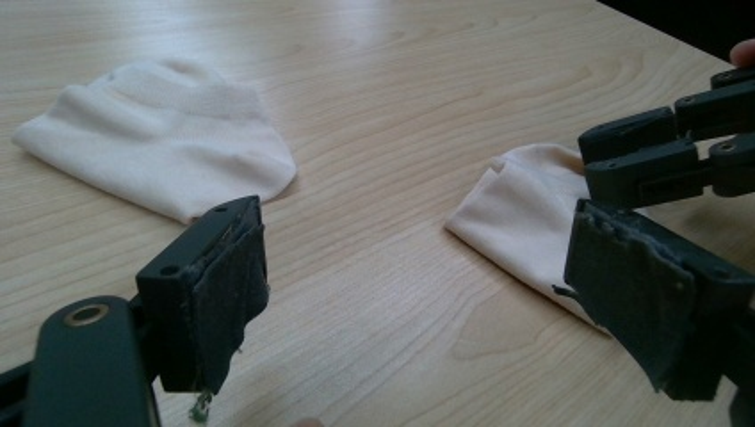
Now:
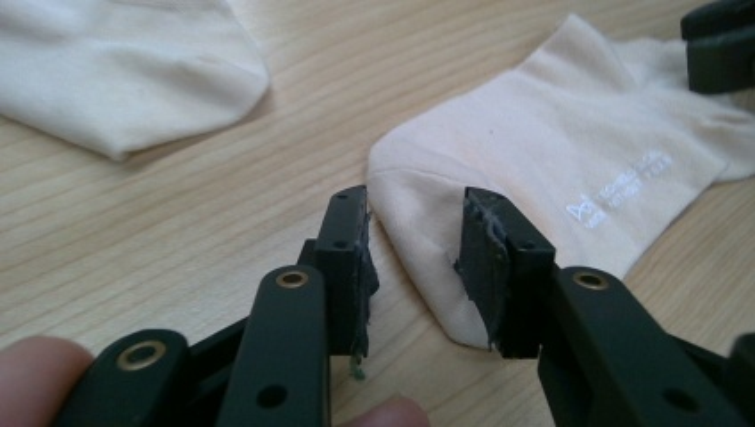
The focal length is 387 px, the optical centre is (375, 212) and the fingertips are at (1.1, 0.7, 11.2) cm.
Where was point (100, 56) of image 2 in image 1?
[177, 150]
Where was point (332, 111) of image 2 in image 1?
[343, 192]
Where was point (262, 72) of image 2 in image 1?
[291, 163]
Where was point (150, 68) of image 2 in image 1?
[212, 159]
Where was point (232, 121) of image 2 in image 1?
[268, 198]
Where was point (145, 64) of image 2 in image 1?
[209, 157]
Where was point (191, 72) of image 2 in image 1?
[242, 162]
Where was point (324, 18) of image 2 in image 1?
[337, 124]
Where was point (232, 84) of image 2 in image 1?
[270, 171]
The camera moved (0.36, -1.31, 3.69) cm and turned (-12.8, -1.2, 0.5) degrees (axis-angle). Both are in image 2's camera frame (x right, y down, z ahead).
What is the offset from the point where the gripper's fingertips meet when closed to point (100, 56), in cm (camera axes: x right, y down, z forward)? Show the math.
In image 1: (177, 150)
Lens distortion: small
Without the rotation = (177, 150) rotated by (12.8, 1.2, -0.5) degrees = (174, 59)
Parallax in x = 174 − 100 = 74 px
Pixels from centre = 174 − 375 = -201 px
Depth = (focal length × move right − pixels from centre × move ahead) ÷ parallax = (387 × 0.36 − (-201) × 3.69) ÷ 74 = (139.32 − (-741.69)) ÷ 74 = 881.01 ÷ 74 = 11.9 cm
Right of the camera ≈ -8.6 cm
Down from the camera ≈ -4.9 cm
From the fingertips = (right, down, depth) − fingertips = (-8.6, -4.9, 11.9) − (1.1, 0.7, 11.2) = (-9.7, -5.6, 0.7) cm
Is that point where the fingertips would close? no
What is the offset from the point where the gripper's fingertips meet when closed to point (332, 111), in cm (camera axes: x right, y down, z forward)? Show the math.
In image 1: (343, 192)
Lens distortion: small
Without the rotation = (343, 192) rotated by (12.8, 1.2, -0.5) degrees = (350, 103)
Parallax in x = 350 − 332 = 18 px
Pixels from centre = 350 − 375 = -25 px
Depth = (focal length × move right − pixels from centre × move ahead) ÷ parallax = (387 × 0.36 − (-25) × 3.69) ÷ 18 = (139.32 − (-92.25)) ÷ 18 = 231.57 ÷ 18 = 12.9 cm
Right of the camera = (x − centre x) × depth ÷ focal length = (332 − 375) × 12.9 ÷ 387 = -1.4 cm
Down from the camera = (y − centre y) × depth ÷ focal length = (111 − 212) × 12.9 ÷ 387 = -3.4 cm
From the fingertips = (right, down, depth) − fingertips = (-1.4, -3.4, 12.9) − (1.1, 0.7, 11.2) = (-2.5, -4.1, 1.7) cm
Is that point where the fingertips would close? no
